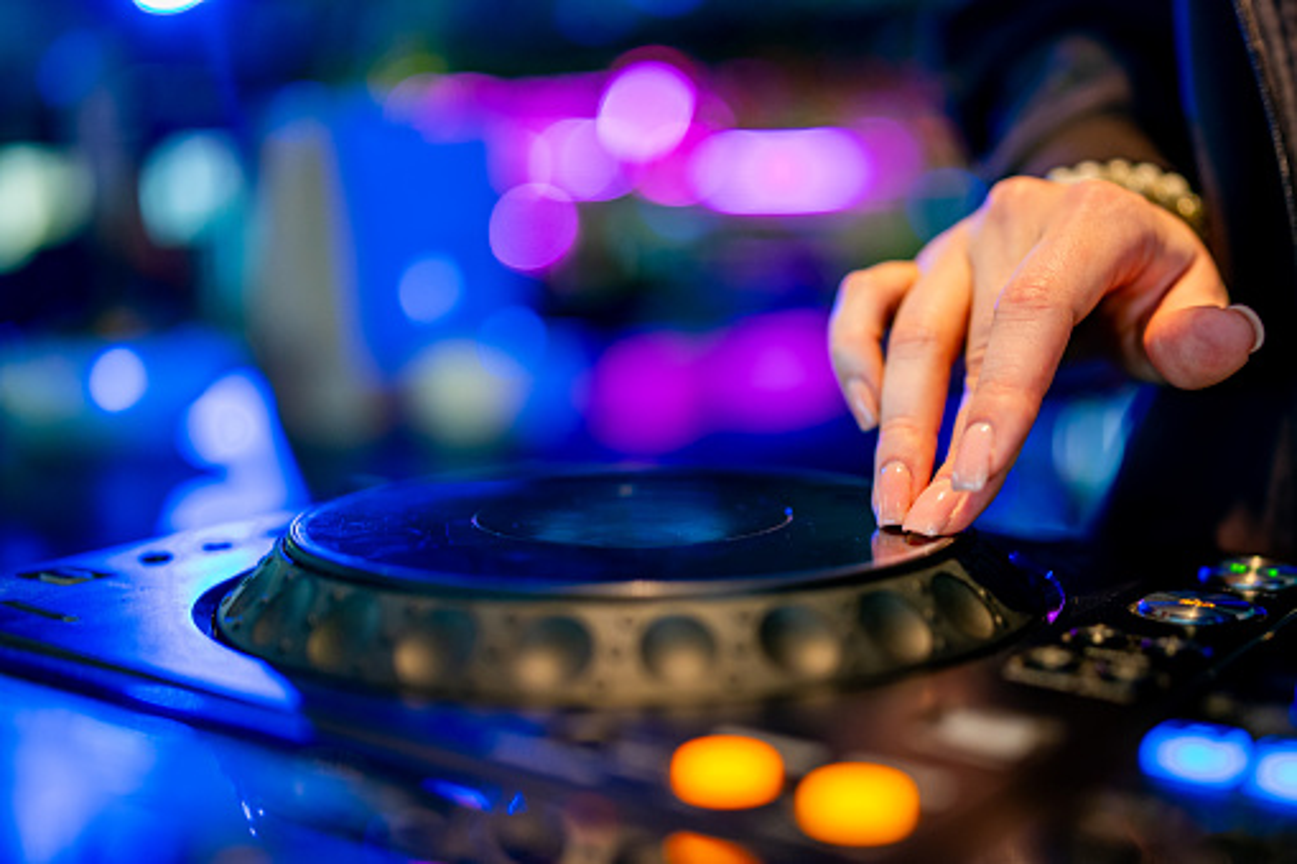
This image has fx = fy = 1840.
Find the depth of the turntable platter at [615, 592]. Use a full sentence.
The distance from the camera to the turntable platter at [615, 592] is 40.7 cm.
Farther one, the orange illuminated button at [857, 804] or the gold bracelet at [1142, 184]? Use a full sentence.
Ranking the orange illuminated button at [857, 804] and the gold bracelet at [1142, 184] by depth, the farther comes out as the gold bracelet.
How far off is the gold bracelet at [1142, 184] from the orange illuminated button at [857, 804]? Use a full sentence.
The orange illuminated button at [857, 804] and the gold bracelet at [1142, 184] sit about 34.4 cm from each other.
